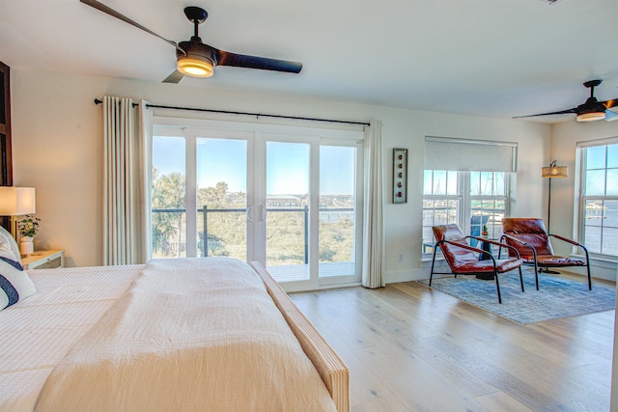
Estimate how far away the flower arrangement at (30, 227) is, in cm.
295.1
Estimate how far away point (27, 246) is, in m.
2.816
